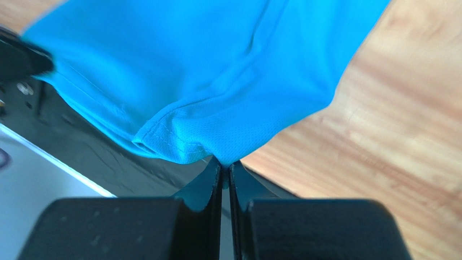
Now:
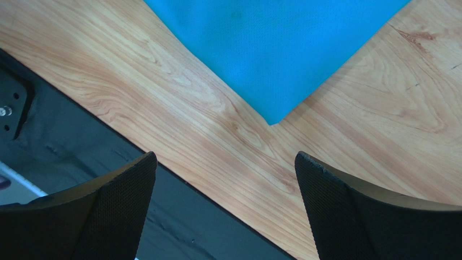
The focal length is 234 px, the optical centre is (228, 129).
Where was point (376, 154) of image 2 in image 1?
[371, 71]
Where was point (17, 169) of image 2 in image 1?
[41, 146]
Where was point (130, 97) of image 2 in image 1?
hidden
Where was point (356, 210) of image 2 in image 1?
on the gripper
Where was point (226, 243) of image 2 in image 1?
hidden
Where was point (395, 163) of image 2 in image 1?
[393, 77]
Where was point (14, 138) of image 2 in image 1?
[36, 114]
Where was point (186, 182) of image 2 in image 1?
hidden
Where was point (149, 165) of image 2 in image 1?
on the gripper
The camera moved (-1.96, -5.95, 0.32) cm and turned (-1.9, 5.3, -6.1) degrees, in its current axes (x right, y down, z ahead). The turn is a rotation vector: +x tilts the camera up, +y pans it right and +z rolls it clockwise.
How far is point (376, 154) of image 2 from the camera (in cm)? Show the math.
In image 1: (371, 71)
Lens distortion: small
Corrected for the turn = (371, 71) rotated by (1.9, -5.3, 6.1) degrees = (349, 80)
Shift in y = 80 − 154 = -74 px
Pixels from centre = 80 − 129 = -49 px
Depth = (focal length × move down − pixels from centre × move ahead) ÷ shift = (234 × (-5.95) − (-49) × 0.32) ÷ (-74) = (-1392.3 − (-15.68)) ÷ (-74) = -1376.62 ÷ (-74) = 18.6 cm
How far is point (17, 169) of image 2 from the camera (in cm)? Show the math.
In image 1: (41, 146)
Lens distortion: small
Corrected for the turn = (41, 146) rotated by (1.9, -5.3, 6.1) degrees = (2, 116)
Shift in y = 116 − 169 = -53 px
Pixels from centre = 116 − 129 = -13 px
Depth = (focal length × move down − pixels from centre × move ahead) ÷ shift = (234 × (-5.95) − (-13) × 0.32) ÷ (-53) = (-1392.3 − (-4.16)) ÷ (-53) = -1388.14 ÷ (-53) = 26.2 cm
